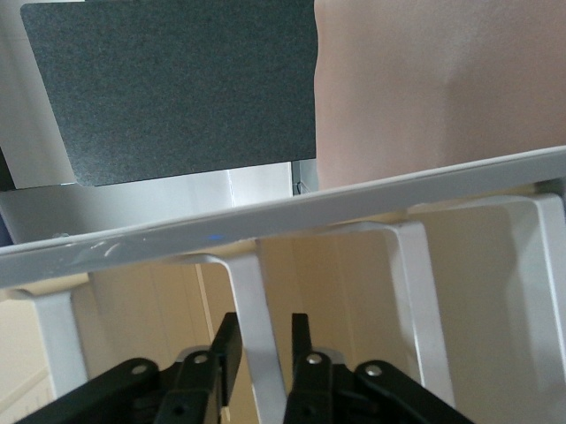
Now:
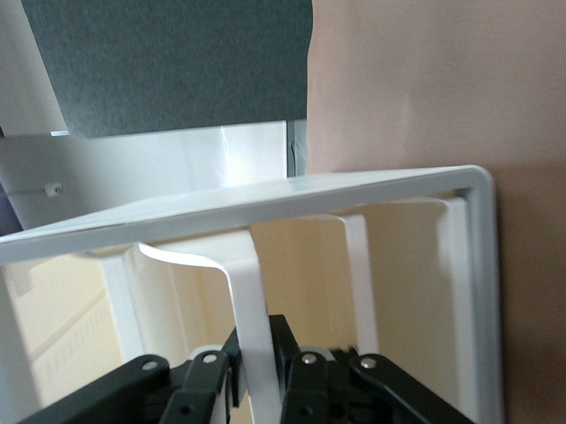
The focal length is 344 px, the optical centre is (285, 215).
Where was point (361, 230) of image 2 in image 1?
[419, 239]
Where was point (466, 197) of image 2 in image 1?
[560, 192]
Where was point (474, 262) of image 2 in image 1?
out of view
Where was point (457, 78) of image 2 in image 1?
[518, 47]
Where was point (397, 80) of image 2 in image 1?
[427, 75]
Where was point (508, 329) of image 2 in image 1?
out of view
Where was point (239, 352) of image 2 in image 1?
moved
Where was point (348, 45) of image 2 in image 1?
[360, 54]
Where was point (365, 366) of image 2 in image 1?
on the gripper
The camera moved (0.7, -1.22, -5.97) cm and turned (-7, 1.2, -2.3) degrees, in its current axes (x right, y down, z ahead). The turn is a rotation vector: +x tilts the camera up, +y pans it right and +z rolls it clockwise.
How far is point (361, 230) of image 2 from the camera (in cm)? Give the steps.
Match in image 1: (419, 239)
Lens distortion: small
With the camera's turn undone = (419, 239) rotated by (7, -1.2, 2.3) degrees = (410, 202)
Disparity in x = 410 − 361 = 49 px
Pixels from centre = 410 − 285 = 125 px
Depth = (focal length × move right − pixels from centre × move ahead) ÷ disparity = (344 × 0.7 − 125 × (-5.97)) ÷ 49 = (240.8 − (-746.25)) ÷ 49 = 987.05 ÷ 49 = 20.1 cm
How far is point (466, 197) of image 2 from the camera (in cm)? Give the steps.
Match in image 1: (560, 192)
Lens distortion: small
With the camera's turn undone = (560, 192) rotated by (7, -1.2, 2.3) degrees = (554, 161)
Disparity in x = 554 − 466 = 88 px
Pixels from centre = 554 − 285 = 269 px
Depth = (focal length × move right − pixels from centre × move ahead) ÷ disparity = (344 × 0.7 − 269 × (-5.97)) ÷ 88 = (240.8 − (-1605.93)) ÷ 88 = 1846.73 ÷ 88 = 21.0 cm
